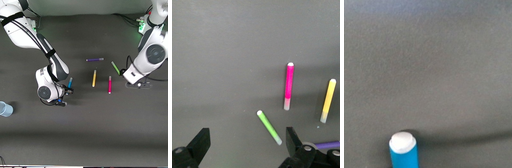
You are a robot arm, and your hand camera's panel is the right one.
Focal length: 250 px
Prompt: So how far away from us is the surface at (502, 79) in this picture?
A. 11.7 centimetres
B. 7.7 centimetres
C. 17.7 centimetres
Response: A

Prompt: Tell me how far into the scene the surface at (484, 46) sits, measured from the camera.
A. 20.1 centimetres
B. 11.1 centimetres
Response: B

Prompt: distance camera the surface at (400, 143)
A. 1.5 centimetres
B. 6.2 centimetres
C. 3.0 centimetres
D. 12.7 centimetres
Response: D

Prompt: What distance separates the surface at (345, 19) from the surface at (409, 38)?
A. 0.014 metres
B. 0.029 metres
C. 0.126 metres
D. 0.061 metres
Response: B

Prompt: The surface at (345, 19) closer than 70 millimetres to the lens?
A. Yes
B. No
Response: B

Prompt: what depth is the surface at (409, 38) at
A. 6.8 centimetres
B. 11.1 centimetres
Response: B

